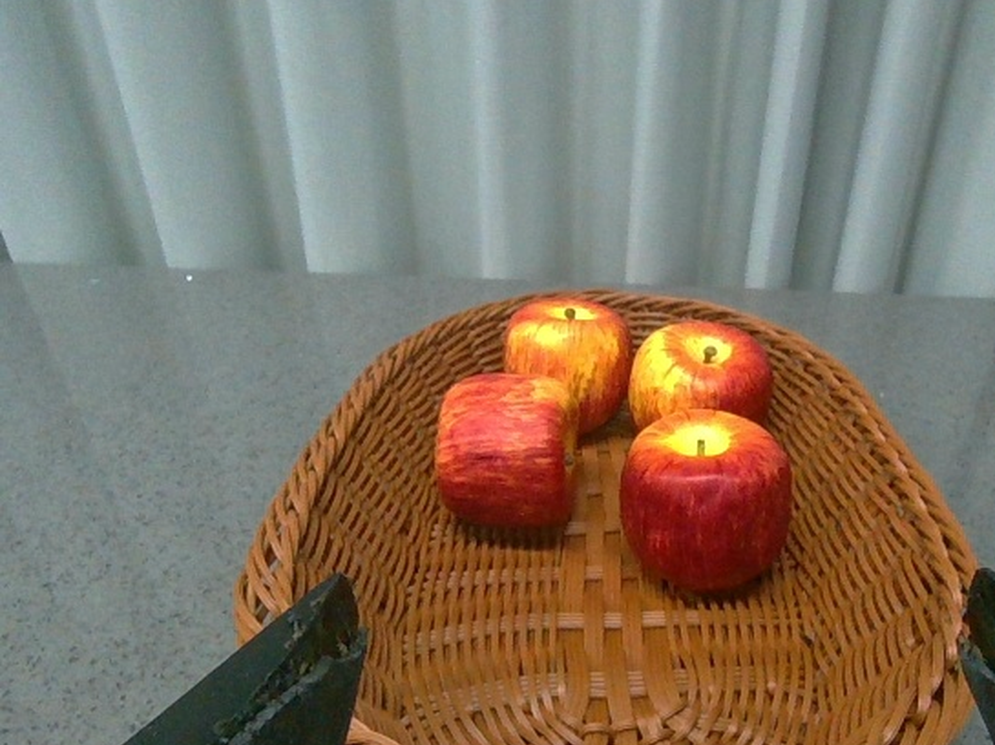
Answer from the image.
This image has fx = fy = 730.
Prompt: Pulling the apple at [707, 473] to centre it in the picture: is the trailing edge its left or right side?
Response: right

Prompt: If I poke the apple on its left side, will it slide toward the centre of the photo?
Response: no

